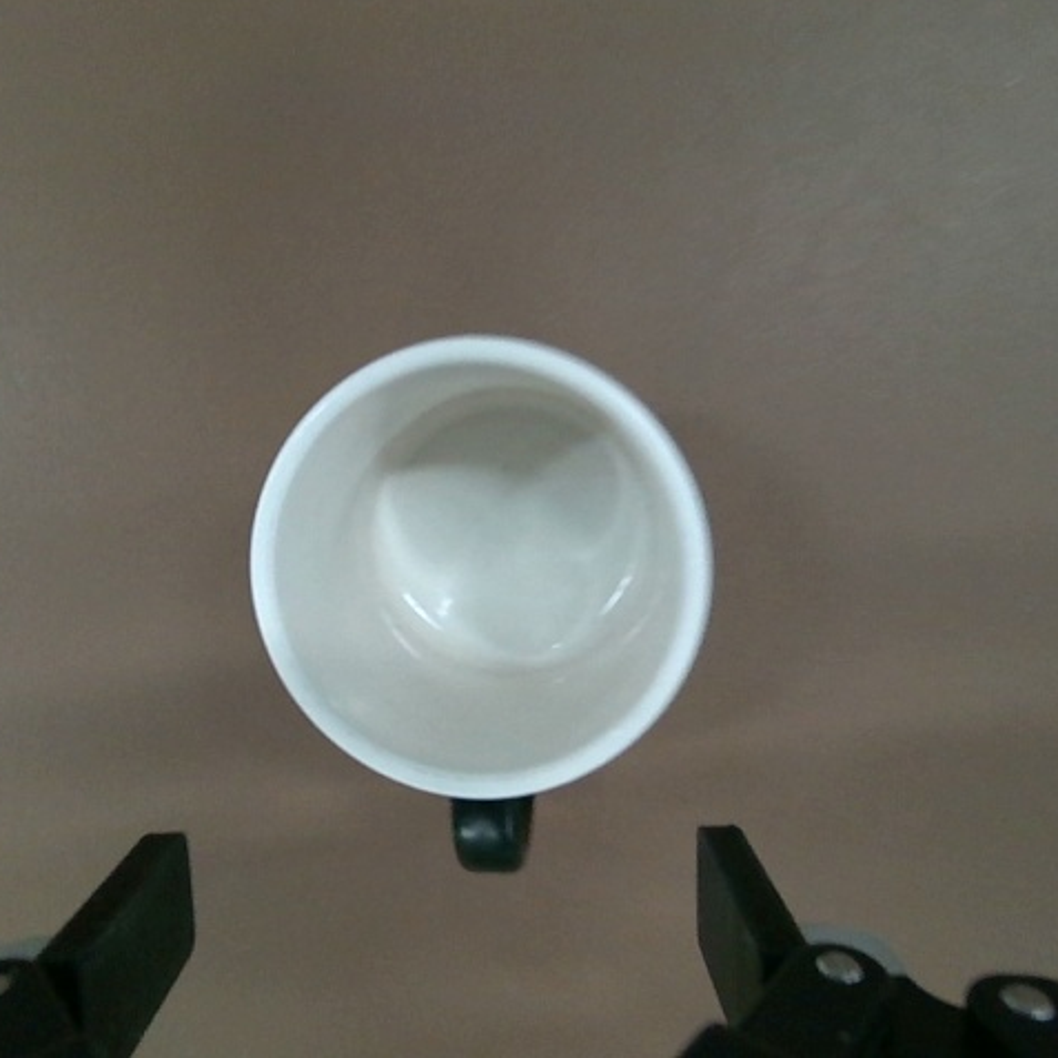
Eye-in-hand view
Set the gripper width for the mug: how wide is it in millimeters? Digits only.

102

